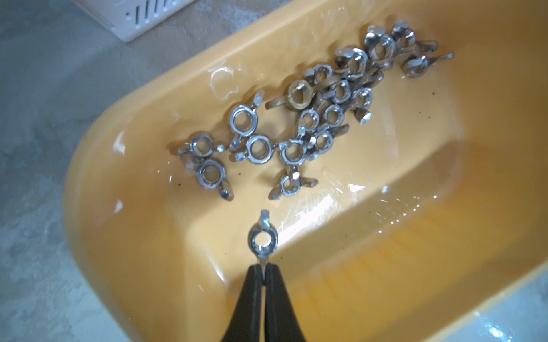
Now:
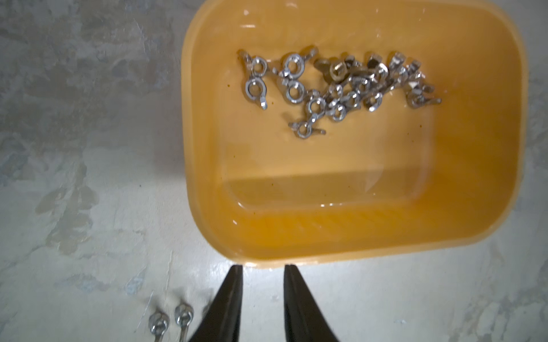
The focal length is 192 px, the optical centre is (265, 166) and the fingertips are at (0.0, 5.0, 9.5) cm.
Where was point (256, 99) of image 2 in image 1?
[218, 186]
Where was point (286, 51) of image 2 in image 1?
[226, 107]
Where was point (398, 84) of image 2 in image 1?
[387, 67]
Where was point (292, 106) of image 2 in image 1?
[264, 164]
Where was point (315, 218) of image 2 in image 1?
[345, 271]
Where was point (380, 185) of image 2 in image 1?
[407, 191]
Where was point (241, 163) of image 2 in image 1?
[235, 257]
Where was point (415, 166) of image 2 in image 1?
[443, 145]
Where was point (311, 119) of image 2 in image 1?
[293, 169]
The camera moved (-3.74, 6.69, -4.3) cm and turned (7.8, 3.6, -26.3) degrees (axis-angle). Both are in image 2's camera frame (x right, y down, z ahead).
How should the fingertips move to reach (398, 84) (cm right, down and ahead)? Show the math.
Same point in image 1: (387, 67)
Lens distortion: small
Corrected for the turn = (387, 67) rotated by (-7.8, -3.6, 26.3) degrees = (390, 156)
Parallax in y = 156 - 84 = 72 px
Pixels from centre = 156 - 166 = -10 px
Depth = (focal length * move down - pixels from centre * move ahead) / parallax = (192 * 6.69 - (-10) * (-4.3)) / 72 = (1284.48 - 43) / 72 = 1241.48 / 72 = 17.2 cm
Right of the camera: about 12.0 cm
Down from the camera: about -6.9 cm
From the fingertips = (right, down, depth) - fingertips = (12.0, -6.9, 17.2) - (0.0, 5.0, 9.5) = (12.0, -11.9, 7.7) cm
Between the fingers? no
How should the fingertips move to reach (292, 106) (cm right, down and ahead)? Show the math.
Same point in image 1: (264, 164)
Lens distortion: small
Corrected for the turn = (264, 164) rotated by (-7.8, -3.6, 26.3) degrees = (247, 186)
Parallax in y = 186 - 106 = 80 px
Pixels from centre = 186 - 166 = 20 px
Depth = (focal length * move down - pixels from centre * move ahead) / parallax = (192 * 6.69 - 20 * (-4.3)) / 80 = (1284.48 - (-86)) / 80 = 1370.48 / 80 = 17.1 cm
Right of the camera: about 2.4 cm
Down from the camera: about -5.0 cm
From the fingertips = (right, down, depth) - fingertips = (2.4, -5.0, 17.1) - (0.0, 5.0, 9.5) = (2.4, -10.0, 7.6) cm
Between the fingers? no
